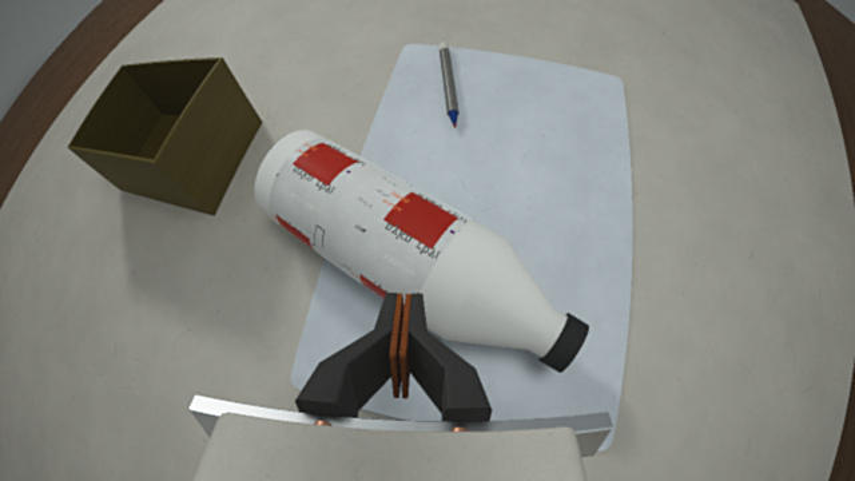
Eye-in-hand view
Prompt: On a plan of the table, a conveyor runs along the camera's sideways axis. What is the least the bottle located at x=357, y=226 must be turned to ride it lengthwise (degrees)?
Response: 34

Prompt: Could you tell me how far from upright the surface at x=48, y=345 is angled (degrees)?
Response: 90

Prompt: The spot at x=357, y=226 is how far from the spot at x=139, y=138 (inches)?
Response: 11.7

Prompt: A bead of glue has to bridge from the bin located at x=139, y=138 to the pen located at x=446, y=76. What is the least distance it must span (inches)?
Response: 6.3

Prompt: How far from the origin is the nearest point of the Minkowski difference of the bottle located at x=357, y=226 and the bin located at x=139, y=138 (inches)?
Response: 2.6

